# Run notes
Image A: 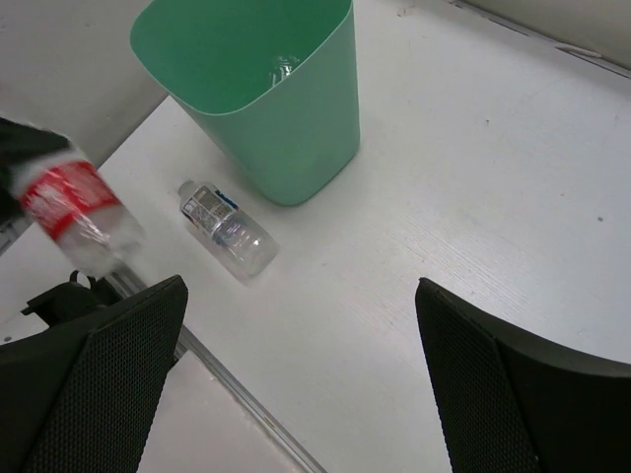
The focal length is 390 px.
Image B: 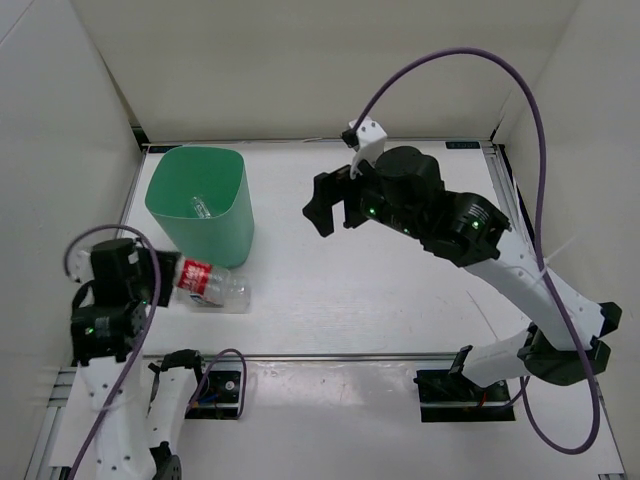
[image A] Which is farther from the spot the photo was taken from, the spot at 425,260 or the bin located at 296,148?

I'd go with the spot at 425,260.

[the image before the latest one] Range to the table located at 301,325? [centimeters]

Depth: 54.1 centimetres.

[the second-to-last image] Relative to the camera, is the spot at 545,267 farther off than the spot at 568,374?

yes

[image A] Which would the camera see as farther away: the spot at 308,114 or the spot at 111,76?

Probably the spot at 111,76.

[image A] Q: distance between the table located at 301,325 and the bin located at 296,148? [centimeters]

24.3 centimetres

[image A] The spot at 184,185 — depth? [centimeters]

I'd say 60.3 centimetres.

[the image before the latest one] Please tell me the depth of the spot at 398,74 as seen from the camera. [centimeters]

It's 63.4 centimetres away.

